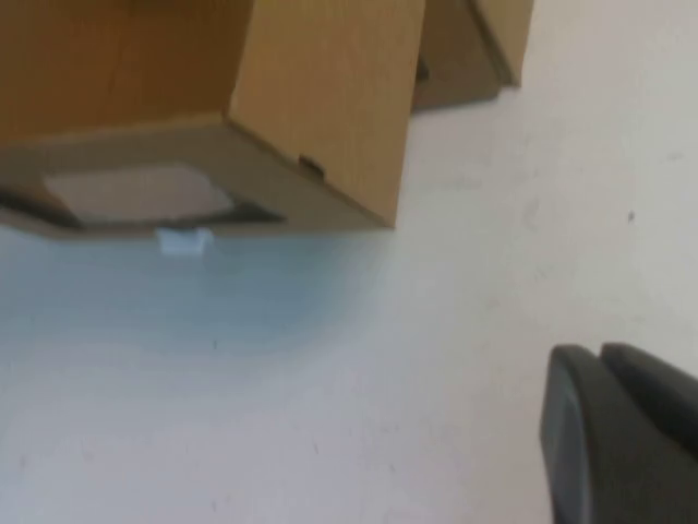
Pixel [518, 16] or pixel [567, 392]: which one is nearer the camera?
pixel [567, 392]
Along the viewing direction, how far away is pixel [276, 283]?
49.1 cm
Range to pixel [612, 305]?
35.7 cm
